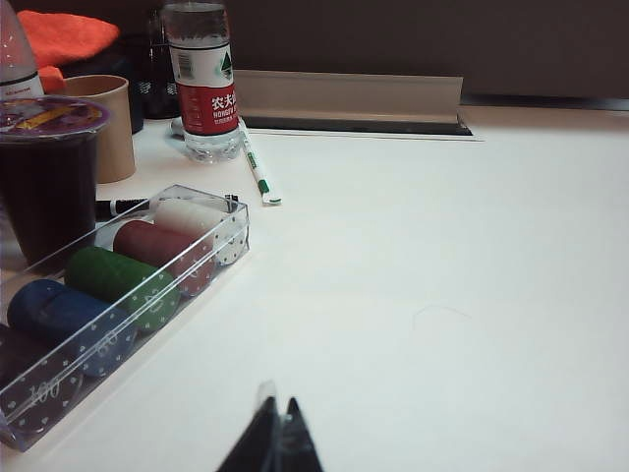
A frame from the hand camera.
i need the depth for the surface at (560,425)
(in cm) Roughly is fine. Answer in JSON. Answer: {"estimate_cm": 24}
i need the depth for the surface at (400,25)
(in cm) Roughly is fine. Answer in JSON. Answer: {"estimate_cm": 64}
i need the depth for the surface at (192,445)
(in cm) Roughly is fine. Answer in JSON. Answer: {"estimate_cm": 23}
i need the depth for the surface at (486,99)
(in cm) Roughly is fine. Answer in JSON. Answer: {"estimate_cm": 73}
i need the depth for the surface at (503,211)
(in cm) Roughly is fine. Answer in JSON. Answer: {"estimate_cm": 44}
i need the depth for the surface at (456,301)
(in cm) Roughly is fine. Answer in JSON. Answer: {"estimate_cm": 33}
